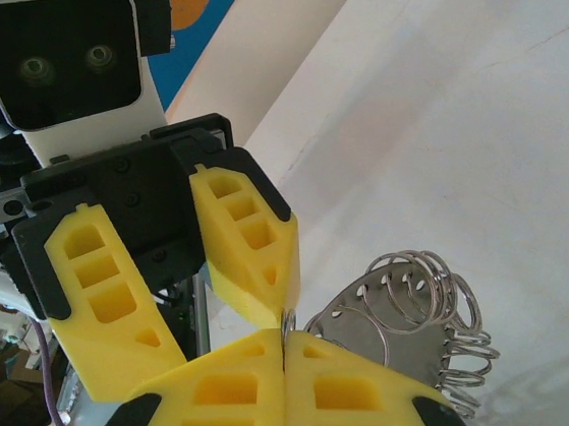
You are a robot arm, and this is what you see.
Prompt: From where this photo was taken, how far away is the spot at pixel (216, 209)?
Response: ~13.5cm

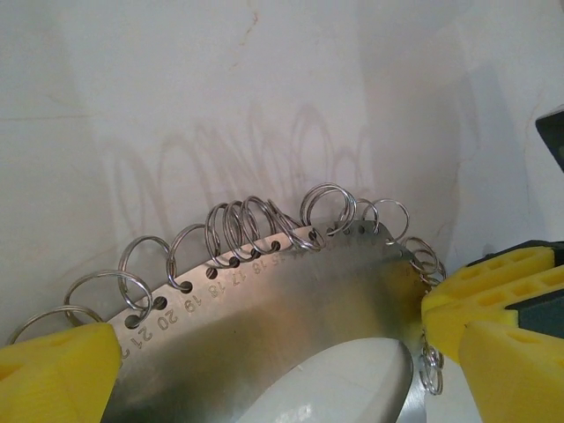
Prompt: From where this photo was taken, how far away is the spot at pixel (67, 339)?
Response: ~8.2cm

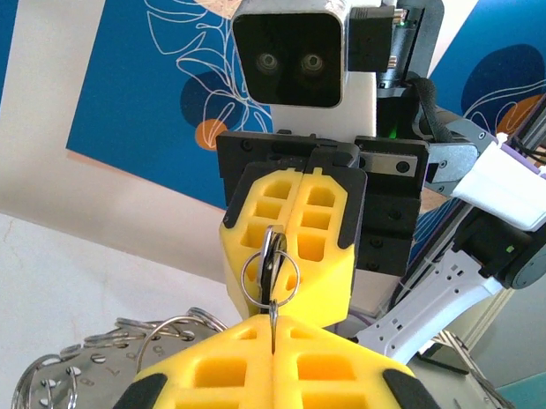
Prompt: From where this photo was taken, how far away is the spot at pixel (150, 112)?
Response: ~60.6cm

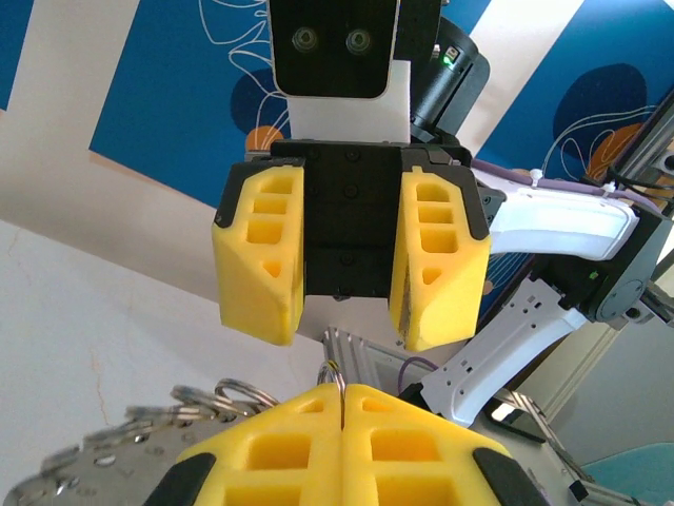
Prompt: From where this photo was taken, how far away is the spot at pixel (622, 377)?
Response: ~183.4cm

